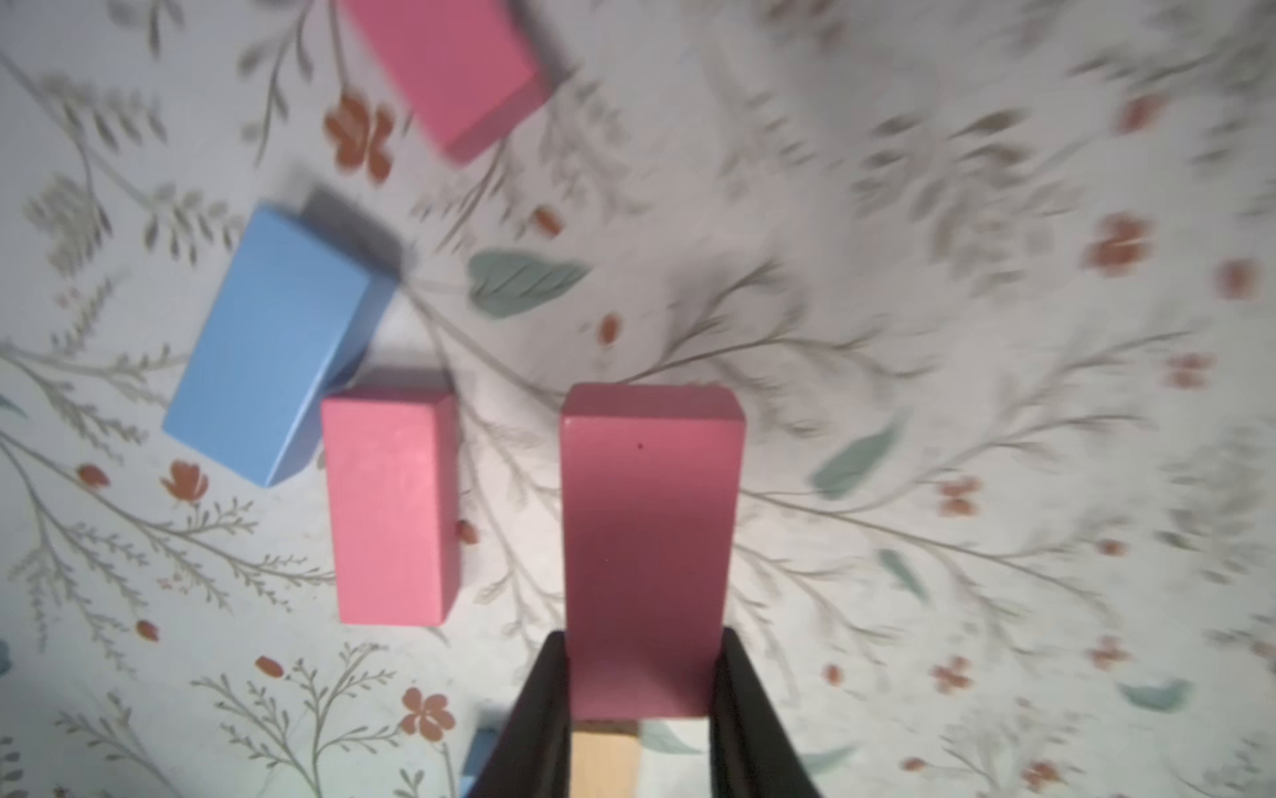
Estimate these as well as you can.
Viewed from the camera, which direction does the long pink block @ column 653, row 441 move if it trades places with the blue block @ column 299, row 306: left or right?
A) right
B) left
B
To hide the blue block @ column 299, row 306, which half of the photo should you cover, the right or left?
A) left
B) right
A
